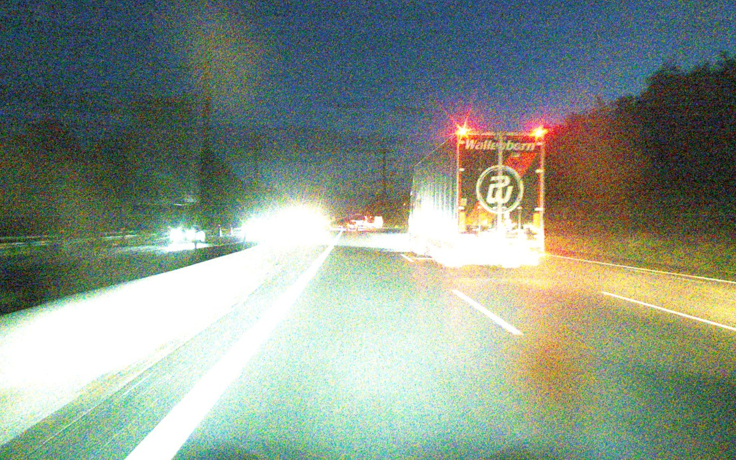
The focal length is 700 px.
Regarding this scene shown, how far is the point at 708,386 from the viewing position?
22.4ft

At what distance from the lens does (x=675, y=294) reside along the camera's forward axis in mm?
16614

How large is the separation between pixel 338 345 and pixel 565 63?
41.6ft

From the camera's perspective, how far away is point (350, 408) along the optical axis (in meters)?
5.86

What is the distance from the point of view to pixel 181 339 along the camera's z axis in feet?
30.5

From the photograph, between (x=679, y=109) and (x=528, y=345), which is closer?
(x=528, y=345)

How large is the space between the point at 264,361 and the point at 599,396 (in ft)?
11.5

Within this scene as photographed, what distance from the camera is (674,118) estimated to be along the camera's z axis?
4678 centimetres

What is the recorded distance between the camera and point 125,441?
191 inches

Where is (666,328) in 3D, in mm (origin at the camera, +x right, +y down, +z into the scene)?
(4559, 1434, 10781)

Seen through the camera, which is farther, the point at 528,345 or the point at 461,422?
the point at 528,345

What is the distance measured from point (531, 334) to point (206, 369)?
15.5ft

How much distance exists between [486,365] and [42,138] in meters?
78.6

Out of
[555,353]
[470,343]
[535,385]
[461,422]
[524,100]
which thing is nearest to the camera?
[461,422]

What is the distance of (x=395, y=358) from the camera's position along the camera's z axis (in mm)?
8013

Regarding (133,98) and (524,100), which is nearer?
(133,98)

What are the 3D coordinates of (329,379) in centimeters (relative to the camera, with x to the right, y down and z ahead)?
(-38, 139, 692)

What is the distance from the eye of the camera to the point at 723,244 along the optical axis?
26.1 meters

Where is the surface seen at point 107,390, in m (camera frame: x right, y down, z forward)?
(-2.32, 1.36, 6.30)

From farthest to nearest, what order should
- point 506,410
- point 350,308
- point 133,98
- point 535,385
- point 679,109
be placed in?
point 679,109
point 133,98
point 350,308
point 535,385
point 506,410

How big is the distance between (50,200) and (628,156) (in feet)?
148

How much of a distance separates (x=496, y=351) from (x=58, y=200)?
5614cm

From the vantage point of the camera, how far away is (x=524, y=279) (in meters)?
20.0
